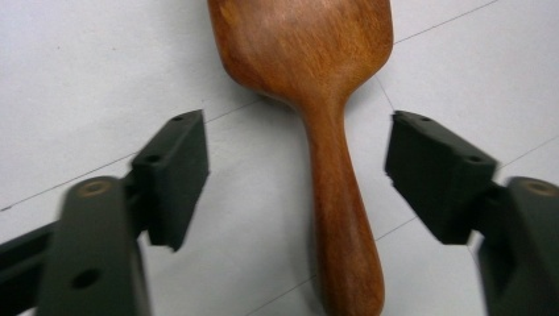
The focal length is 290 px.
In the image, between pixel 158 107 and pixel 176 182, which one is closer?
pixel 176 182

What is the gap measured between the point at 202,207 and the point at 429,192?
9.9 centimetres

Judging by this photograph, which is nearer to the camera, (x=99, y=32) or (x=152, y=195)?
(x=152, y=195)

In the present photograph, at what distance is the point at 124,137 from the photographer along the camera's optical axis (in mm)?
140

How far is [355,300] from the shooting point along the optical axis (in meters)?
0.121

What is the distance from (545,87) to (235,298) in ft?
0.712

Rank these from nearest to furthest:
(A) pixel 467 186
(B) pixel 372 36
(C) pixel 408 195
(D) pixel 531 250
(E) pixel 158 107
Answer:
(D) pixel 531 250 < (A) pixel 467 186 < (C) pixel 408 195 < (B) pixel 372 36 < (E) pixel 158 107

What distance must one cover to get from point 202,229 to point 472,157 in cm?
11.3

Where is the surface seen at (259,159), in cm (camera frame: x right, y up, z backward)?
(-1.0, -0.1, -14.6)

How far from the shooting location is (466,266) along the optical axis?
0.150 metres

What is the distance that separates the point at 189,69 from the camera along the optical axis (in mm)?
149

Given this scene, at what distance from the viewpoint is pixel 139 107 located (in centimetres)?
14.3

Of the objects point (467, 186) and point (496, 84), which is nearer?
point (467, 186)

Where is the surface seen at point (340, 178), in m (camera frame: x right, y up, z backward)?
(0.026, -0.009, -0.118)

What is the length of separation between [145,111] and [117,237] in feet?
0.331

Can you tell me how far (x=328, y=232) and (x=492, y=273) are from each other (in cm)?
6.1

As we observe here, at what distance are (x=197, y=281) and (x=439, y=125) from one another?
12.0 centimetres

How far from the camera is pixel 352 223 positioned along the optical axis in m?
0.118

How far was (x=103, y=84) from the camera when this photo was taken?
142mm

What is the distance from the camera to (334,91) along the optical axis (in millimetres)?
121

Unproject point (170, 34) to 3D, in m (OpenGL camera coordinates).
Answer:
(-0.057, 0.065, -0.151)

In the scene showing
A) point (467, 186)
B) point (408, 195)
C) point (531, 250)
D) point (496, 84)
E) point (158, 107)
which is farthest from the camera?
point (496, 84)

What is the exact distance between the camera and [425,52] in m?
0.167
